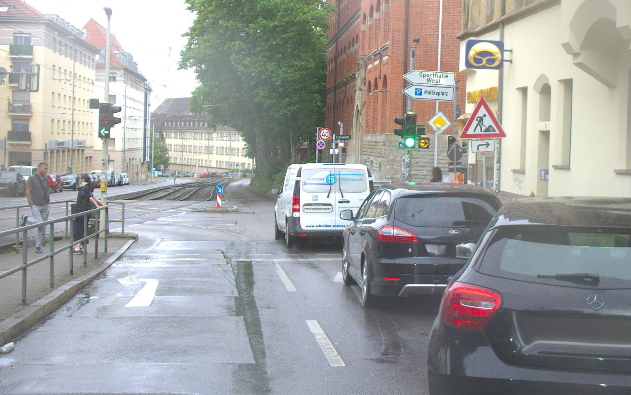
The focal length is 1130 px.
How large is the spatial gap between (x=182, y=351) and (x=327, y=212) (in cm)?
1366

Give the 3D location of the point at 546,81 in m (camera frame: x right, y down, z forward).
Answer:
(5.07, -2.42, 24.47)

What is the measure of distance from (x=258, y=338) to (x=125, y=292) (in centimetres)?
470

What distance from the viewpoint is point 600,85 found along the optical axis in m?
20.7

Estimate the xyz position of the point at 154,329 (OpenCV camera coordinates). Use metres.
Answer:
(-1.60, 1.36, 11.41)

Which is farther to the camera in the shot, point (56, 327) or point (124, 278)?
point (124, 278)

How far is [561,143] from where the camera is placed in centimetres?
2317

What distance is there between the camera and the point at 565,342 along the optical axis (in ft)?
18.0

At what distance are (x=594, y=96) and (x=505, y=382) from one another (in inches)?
640

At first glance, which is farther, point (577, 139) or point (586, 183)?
point (577, 139)

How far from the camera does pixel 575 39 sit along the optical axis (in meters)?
19.2

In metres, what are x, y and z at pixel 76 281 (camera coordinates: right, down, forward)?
(-3.40, 1.25, 16.15)

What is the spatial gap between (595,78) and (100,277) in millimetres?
10016

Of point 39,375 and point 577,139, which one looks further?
point 577,139

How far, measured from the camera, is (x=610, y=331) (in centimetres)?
544

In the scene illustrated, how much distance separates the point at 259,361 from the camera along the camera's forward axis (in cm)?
951

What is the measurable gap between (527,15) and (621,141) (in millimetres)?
6932

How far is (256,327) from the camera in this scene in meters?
11.7

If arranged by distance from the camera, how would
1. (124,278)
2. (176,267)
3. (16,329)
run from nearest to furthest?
1. (16,329)
2. (124,278)
3. (176,267)

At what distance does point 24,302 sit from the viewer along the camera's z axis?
13364 millimetres

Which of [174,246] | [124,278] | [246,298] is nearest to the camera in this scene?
[246,298]

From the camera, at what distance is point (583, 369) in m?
5.45

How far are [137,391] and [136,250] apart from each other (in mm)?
15658
